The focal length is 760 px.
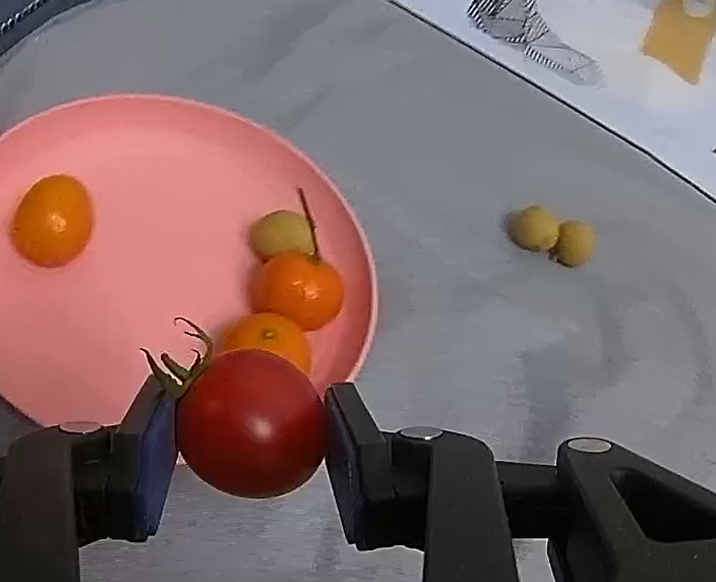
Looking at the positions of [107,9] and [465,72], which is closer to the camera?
[107,9]

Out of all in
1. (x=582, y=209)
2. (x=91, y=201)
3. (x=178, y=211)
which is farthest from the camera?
(x=582, y=209)

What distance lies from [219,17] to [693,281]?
353mm

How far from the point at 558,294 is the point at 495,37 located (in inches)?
9.26

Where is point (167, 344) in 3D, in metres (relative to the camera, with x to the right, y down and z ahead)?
(-0.082, 0.024, 0.325)

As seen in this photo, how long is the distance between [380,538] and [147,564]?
0.20 metres

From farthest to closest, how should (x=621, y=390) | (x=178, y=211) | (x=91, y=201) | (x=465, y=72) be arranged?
(x=465, y=72) → (x=621, y=390) → (x=178, y=211) → (x=91, y=201)

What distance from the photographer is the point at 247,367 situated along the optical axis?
0.14 m

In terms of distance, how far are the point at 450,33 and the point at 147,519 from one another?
0.51 m

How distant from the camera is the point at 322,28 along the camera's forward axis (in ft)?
1.60

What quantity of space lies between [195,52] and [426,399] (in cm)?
23.8

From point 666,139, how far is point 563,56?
106 mm

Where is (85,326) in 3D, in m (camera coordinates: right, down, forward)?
(-0.117, 0.016, 0.315)

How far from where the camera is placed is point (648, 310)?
44.7 centimetres

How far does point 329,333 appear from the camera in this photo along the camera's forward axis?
0.35 metres

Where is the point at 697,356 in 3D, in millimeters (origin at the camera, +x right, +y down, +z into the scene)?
(211, 44, 439)

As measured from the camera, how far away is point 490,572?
0.07 meters

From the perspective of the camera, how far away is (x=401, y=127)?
466mm

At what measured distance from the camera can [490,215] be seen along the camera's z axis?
451 millimetres

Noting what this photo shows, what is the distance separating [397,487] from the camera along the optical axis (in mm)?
102

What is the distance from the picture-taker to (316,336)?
345 millimetres

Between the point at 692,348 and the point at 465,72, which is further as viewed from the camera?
the point at 465,72
